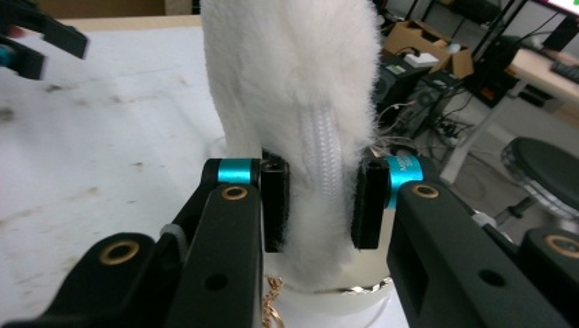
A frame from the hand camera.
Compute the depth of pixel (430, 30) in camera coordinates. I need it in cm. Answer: ~211.4cm
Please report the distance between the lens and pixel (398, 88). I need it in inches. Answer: ~60.6in
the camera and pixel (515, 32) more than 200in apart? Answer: no
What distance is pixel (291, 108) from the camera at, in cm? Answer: ~9.5cm
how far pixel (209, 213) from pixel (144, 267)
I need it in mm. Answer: ~17mm
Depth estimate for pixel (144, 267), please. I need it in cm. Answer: ~5.3cm
